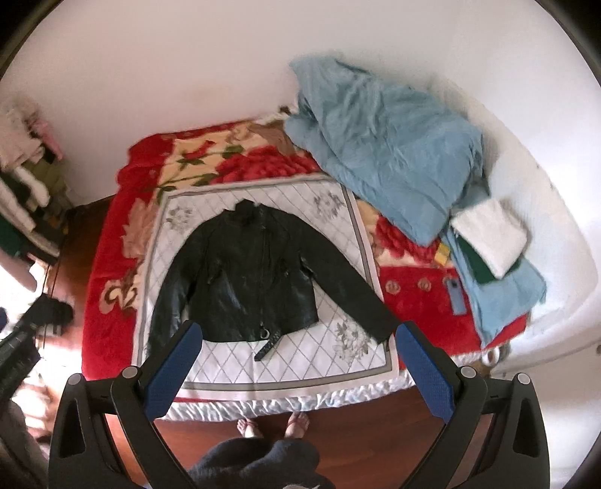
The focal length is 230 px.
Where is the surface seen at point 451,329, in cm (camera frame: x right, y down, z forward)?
(54.5, 27.4, 65.2)

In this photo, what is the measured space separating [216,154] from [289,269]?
30.27 inches

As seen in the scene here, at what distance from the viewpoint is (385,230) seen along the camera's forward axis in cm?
88.3

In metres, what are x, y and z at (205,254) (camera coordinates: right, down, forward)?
(-0.336, 0.009, 0.780)

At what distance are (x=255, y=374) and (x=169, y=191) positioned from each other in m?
0.87

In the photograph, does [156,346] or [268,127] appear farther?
[268,127]

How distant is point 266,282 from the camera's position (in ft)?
2.39

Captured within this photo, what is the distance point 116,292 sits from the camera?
663 millimetres

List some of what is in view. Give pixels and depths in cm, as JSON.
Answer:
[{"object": "black jacket", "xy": [255, 274], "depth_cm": 74.3}, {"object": "bed", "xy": [108, 248], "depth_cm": 74.0}]

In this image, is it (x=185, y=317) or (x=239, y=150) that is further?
(x=239, y=150)

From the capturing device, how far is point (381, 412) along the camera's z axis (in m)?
0.88

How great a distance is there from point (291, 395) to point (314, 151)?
100.5 cm

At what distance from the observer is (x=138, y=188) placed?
91.8 centimetres

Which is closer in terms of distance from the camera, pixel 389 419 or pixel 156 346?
pixel 156 346

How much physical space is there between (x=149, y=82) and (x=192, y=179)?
0.73m

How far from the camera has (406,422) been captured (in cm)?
84.5

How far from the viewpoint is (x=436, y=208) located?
815mm

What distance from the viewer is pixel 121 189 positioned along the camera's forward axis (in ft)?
2.96
